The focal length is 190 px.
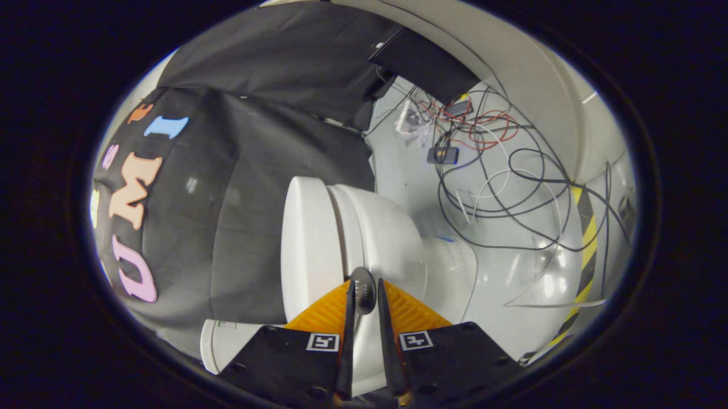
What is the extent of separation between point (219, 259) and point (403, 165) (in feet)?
2.694

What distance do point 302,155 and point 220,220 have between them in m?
0.481

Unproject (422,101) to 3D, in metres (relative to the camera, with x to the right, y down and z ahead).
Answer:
(0.232, -0.541, 0.641)

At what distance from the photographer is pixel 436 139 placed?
1.884ft

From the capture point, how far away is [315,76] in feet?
2.254

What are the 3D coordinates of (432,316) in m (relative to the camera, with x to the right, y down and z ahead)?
(0.037, 0.069, 0.086)

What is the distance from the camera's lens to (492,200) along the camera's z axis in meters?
0.384

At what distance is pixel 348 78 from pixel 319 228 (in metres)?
1.076

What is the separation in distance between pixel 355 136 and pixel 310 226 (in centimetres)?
100.3

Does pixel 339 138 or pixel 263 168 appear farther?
pixel 339 138

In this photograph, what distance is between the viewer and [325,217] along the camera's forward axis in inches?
6.66

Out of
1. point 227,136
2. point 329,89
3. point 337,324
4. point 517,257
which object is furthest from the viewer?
point 329,89

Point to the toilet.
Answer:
[224,341]

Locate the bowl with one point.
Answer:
(387, 238)

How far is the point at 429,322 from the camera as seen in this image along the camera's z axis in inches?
3.17

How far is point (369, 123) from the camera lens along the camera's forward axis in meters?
1.052

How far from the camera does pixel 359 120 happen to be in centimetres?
102.1

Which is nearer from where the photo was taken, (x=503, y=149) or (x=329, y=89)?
(x=503, y=149)

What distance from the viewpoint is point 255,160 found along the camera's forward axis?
0.663m

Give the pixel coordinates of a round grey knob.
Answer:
(364, 295)
